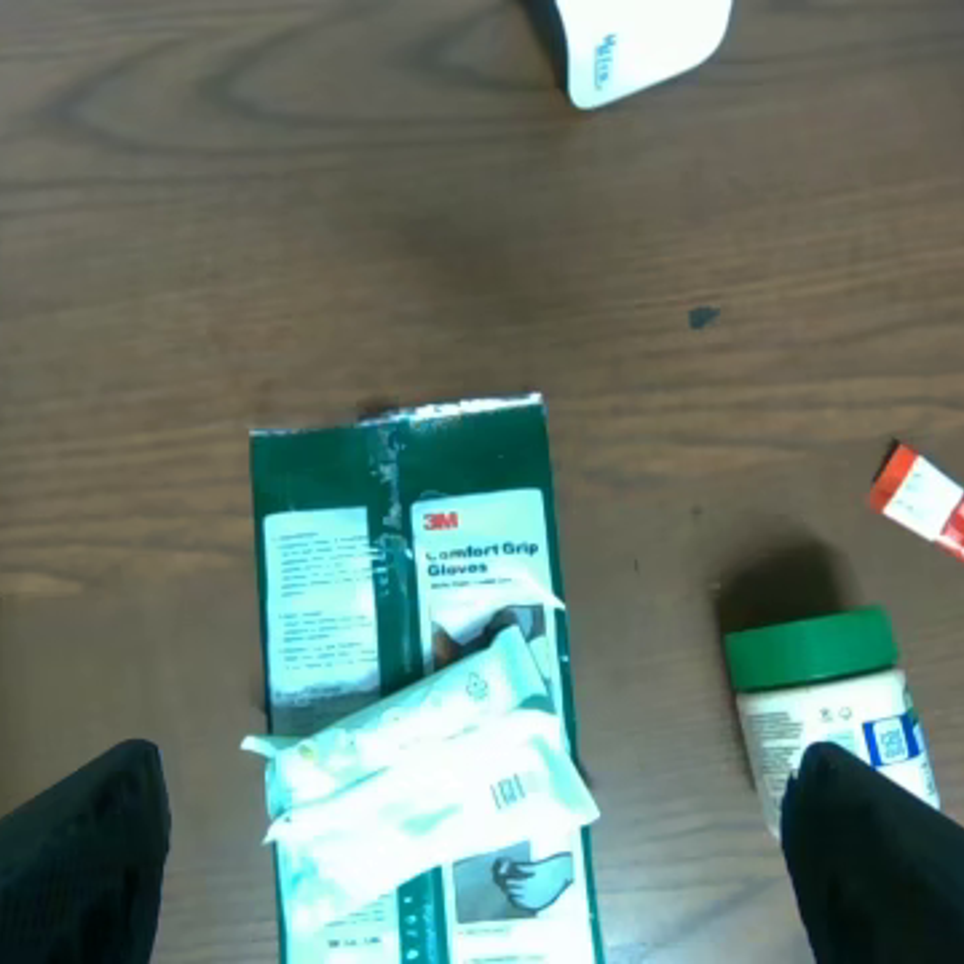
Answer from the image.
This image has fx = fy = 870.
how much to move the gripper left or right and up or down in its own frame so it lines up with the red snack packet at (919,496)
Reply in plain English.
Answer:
It's 208 mm to the right and 110 mm down.
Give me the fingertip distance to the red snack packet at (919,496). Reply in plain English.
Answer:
Close to 371 mm.
